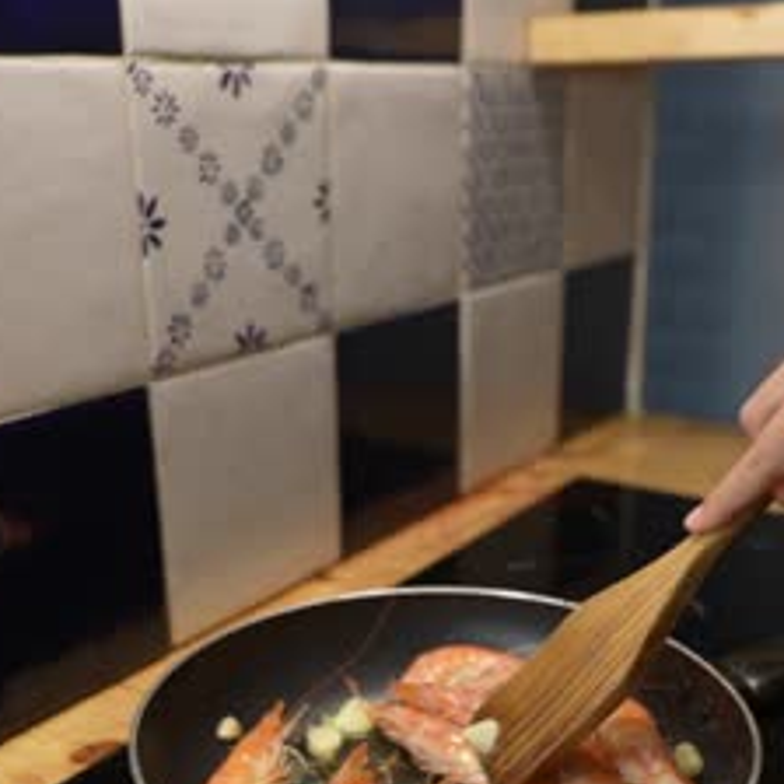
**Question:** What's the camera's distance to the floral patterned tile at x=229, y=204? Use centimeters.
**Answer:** 82.0 cm

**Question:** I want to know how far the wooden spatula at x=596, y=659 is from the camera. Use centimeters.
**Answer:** 68.8 cm

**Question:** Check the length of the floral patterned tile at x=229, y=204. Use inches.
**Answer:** 5.4 in

